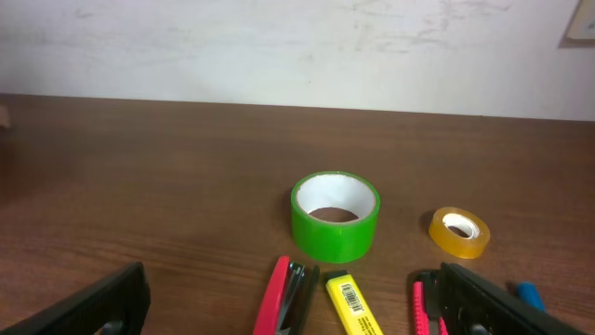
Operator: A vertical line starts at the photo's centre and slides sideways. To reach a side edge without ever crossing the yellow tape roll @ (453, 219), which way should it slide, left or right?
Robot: Left
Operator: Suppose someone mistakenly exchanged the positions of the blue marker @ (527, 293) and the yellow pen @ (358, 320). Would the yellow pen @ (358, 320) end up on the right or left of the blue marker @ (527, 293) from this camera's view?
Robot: Right
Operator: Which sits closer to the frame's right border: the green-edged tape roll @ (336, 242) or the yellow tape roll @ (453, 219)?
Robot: The yellow tape roll
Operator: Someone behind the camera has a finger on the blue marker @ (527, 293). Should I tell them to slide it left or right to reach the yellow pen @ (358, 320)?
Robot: Left
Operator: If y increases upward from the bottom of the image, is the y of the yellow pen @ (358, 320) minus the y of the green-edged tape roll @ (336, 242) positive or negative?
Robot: Negative
